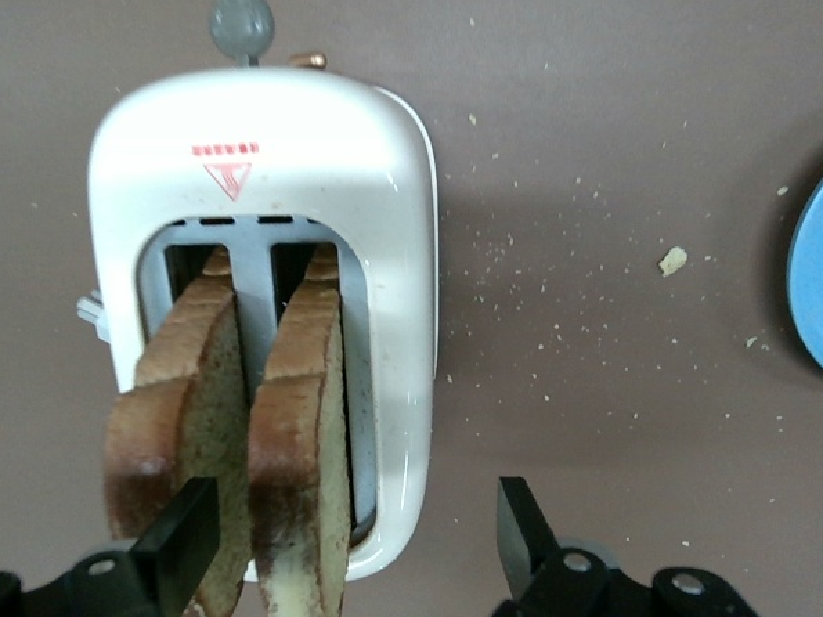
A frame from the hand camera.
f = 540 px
Q1. Moving forward 37cm along where it's aimed, does the hand stay short of the blue plate at pixel [809, 253]?
A1. no

Q2. Work out how much the end effector should move sideways and vertically to point at the blue plate at pixel [809, 253]. Answer in a sentence.
A2. Slide 26.5cm to the right and 7.0cm up.

Q3. Is the slice at pixel [299, 482] leftward or rightward of the gripper? Tell me briefly.
A3. Left for the slice at pixel [299, 482].

